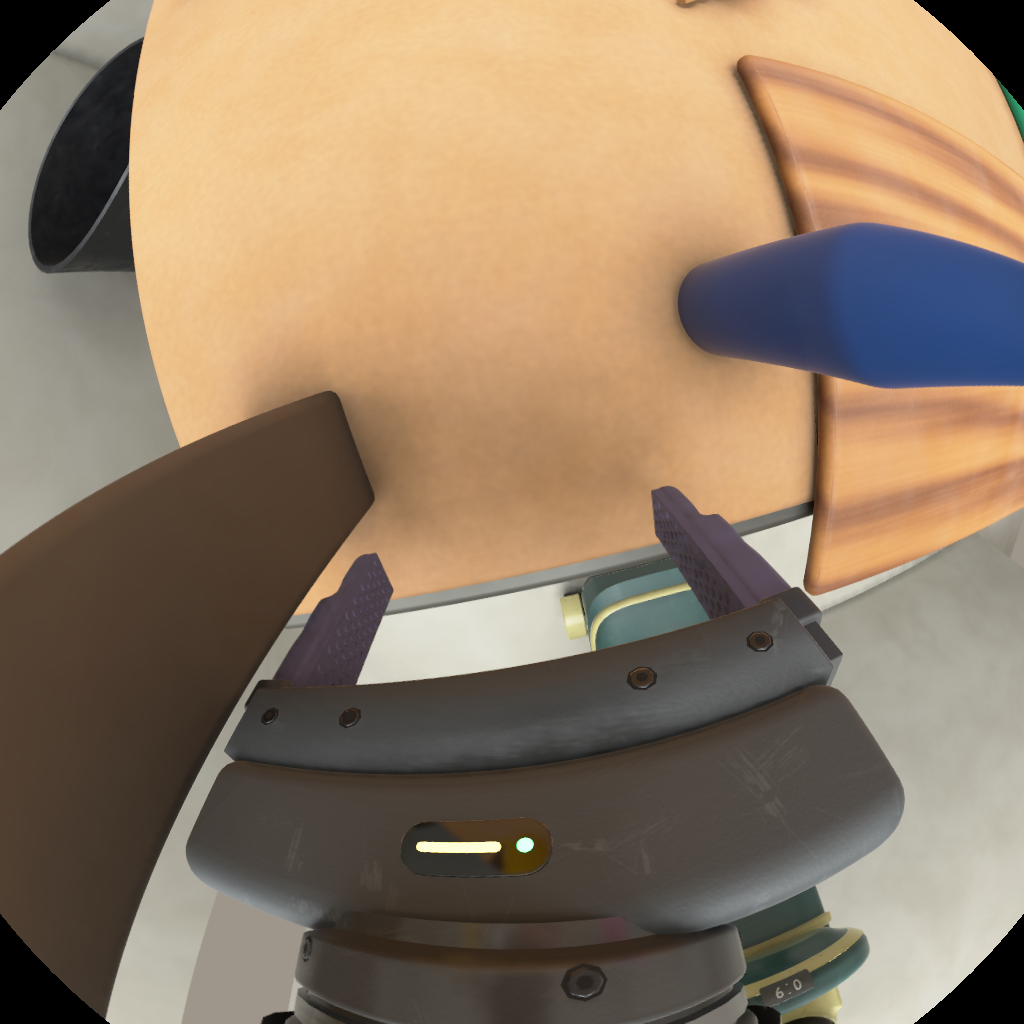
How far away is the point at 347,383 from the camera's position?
0.16m

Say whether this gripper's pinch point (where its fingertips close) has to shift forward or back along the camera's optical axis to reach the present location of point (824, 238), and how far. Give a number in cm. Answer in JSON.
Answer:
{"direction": "back", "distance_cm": 9.6}

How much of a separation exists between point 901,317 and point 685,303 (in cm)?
10.2

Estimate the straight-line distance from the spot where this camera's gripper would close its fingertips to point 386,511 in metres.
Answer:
0.07

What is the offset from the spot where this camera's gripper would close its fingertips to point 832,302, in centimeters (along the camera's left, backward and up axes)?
(-7.1, 9.4, 5.9)

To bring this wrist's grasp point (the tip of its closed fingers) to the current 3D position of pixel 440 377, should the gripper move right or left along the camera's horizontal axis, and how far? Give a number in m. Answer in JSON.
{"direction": "left", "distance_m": 0.031}

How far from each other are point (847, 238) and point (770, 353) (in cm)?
5.1

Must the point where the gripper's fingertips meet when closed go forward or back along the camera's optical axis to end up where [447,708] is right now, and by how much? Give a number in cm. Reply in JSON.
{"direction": "back", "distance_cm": 9.4}

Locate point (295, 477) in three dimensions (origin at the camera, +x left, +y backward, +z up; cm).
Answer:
(7.3, -11.8, 1.2)

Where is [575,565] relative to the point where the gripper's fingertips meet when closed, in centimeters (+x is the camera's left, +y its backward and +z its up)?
(-3.3, -5.4, -1.6)

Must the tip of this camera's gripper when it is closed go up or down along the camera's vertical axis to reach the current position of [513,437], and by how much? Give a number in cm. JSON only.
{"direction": "up", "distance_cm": 4.5}

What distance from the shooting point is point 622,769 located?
41 mm

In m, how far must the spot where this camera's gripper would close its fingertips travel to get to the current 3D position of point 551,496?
0.04

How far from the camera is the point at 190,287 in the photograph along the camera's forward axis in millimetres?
131

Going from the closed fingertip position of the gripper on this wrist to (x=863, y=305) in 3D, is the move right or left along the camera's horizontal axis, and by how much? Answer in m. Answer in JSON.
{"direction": "right", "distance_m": 0.073}

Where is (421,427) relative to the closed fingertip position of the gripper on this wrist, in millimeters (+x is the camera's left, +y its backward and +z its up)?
(41, -15, 50)

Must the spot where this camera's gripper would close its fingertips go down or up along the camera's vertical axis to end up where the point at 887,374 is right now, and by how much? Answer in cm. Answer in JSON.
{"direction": "up", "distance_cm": 4.4}

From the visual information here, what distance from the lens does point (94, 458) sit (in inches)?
18.00

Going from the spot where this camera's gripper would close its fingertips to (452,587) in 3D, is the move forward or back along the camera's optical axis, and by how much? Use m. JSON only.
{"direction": "forward", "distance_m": 0.053}

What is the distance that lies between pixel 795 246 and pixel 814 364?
0.03 m
